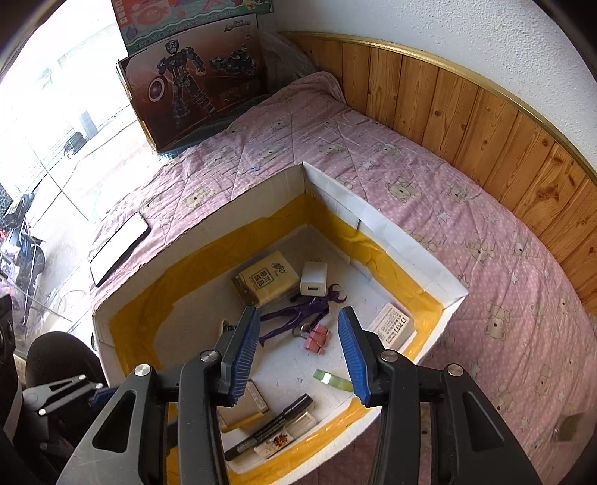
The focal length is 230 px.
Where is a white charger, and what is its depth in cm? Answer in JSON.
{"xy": [313, 280], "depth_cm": 26.7}
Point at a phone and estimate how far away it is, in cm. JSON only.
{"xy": [135, 230], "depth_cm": 38.5}
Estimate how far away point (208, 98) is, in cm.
54.6
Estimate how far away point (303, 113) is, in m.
0.529
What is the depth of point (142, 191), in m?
0.454
